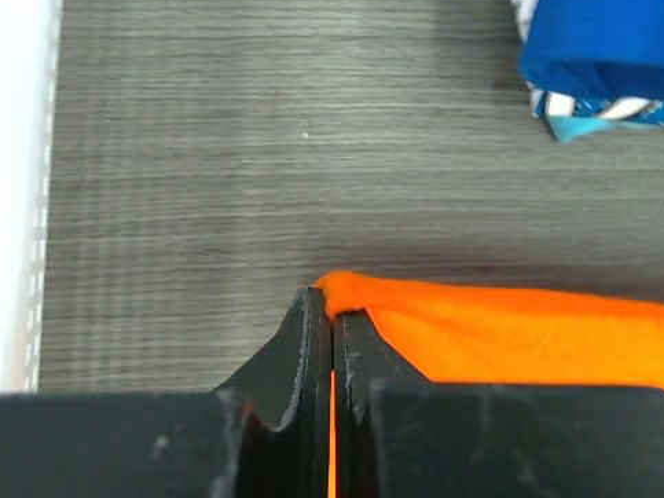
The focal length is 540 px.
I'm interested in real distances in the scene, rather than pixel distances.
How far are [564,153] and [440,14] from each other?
0.073 metres

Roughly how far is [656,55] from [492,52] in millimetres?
91

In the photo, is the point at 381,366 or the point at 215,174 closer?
the point at 381,366

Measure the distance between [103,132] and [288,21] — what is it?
80 mm

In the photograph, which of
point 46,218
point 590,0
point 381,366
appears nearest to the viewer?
point 381,366

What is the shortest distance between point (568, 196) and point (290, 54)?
122mm

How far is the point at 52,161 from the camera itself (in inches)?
7.70

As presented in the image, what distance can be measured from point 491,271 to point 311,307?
0.107 metres

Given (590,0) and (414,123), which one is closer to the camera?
(590,0)

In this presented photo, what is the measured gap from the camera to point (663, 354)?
19.7 centimetres

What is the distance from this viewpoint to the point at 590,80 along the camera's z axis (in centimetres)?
15.5

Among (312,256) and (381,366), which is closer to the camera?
(381,366)

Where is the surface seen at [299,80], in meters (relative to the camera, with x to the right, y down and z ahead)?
(-0.012, -0.064, 0.202)

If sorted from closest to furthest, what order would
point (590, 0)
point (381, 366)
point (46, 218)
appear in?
point (381, 366) → point (590, 0) → point (46, 218)

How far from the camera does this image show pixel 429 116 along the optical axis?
0.678 feet

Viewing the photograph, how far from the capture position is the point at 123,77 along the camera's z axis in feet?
0.647

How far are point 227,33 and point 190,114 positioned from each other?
33 millimetres

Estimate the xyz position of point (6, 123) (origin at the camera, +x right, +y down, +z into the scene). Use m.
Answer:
(-0.058, -0.022, 0.096)

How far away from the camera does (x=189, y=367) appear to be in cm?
20.1

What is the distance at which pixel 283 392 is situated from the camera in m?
0.080

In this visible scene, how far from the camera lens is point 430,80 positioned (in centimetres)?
20.6

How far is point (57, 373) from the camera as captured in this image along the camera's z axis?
0.197 meters

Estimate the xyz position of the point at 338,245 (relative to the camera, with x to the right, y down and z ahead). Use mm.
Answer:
(3, -1, 205)
